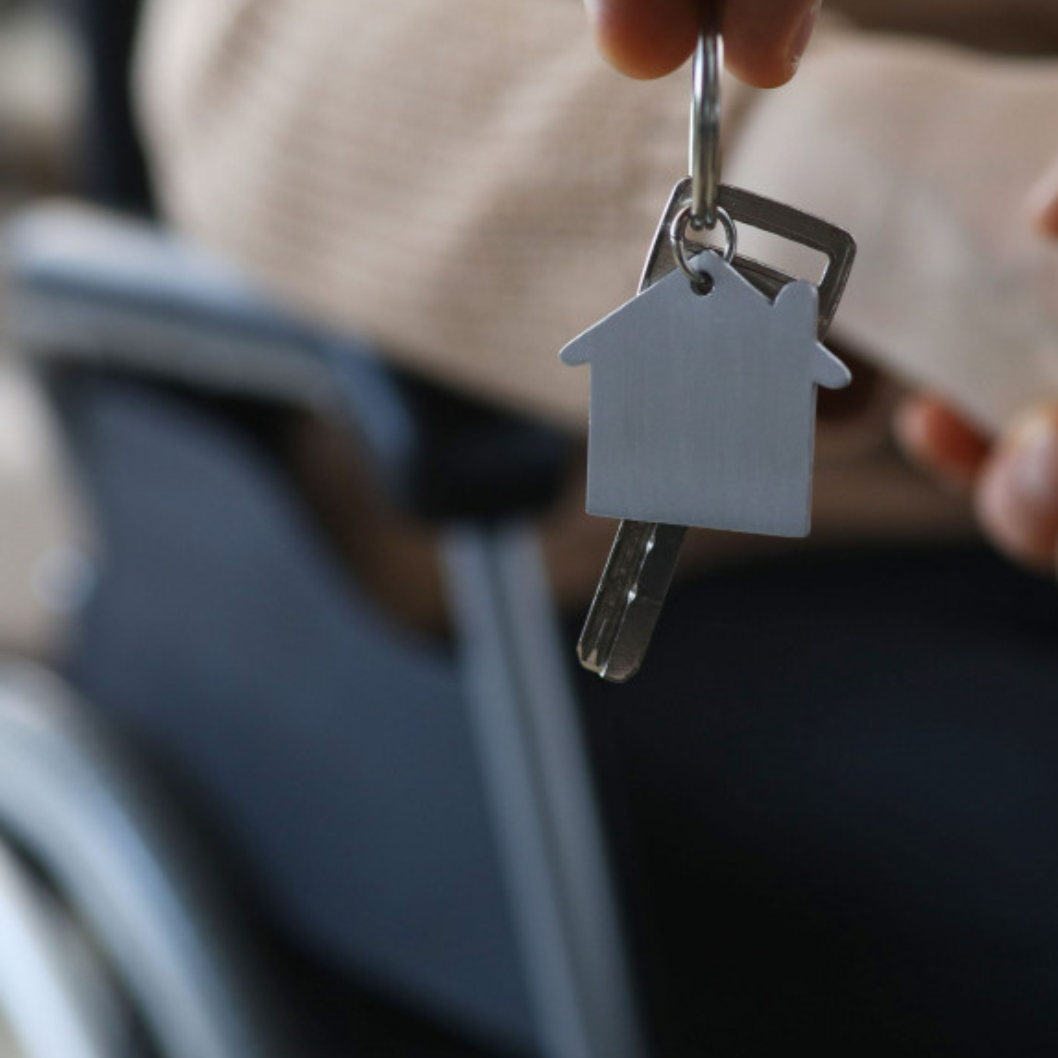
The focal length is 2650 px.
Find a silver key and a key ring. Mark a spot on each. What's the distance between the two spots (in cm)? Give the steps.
Silver key: pixel (656, 540), depth ~ 35.1 cm
Key ring: pixel (706, 106), depth ~ 33.0 cm
Gap in the image plane ~ 5.5 cm
Depth gap = 35.1 - 33.0 = 2.1 cm
Total distance = sqrt(gap in the image plane**2 + depth gap**2) = sqrt(5.5**2 + 2.1**2) = 5.9 cm
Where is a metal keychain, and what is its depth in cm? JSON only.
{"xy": [708, 375], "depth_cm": 33.2}
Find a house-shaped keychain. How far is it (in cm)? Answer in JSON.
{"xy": [708, 401], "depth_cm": 33.1}
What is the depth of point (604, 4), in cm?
31.9
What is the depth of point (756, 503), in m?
0.325
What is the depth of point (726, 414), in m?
0.328
